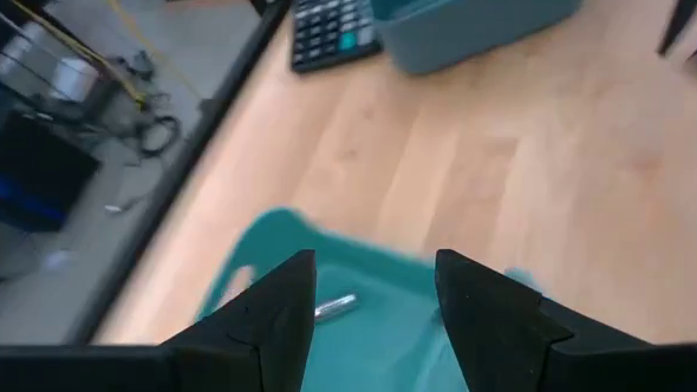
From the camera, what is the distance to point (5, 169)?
6.025 ft

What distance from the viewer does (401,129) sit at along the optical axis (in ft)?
1.202

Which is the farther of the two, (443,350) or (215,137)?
(215,137)

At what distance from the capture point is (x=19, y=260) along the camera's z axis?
6.901 feet

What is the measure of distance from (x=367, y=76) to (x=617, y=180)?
257mm

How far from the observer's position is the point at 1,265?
2.139 meters

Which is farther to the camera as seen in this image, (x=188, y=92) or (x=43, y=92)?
(x=43, y=92)

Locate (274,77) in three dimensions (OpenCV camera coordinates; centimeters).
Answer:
(-9.4, -15.1, 48.8)

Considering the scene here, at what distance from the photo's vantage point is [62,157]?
2065 millimetres

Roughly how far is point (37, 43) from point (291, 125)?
3264mm

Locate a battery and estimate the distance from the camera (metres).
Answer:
(334, 305), 0.295 metres

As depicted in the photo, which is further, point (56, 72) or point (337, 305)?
point (56, 72)

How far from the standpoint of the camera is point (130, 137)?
2.233 metres

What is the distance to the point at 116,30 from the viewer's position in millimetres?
3100

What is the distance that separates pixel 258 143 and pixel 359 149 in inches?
5.20

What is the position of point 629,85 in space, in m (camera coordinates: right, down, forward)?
(0.219, -0.086, 0.298)

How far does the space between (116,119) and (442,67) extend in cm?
260.0

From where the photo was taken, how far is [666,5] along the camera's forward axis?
0.318 m
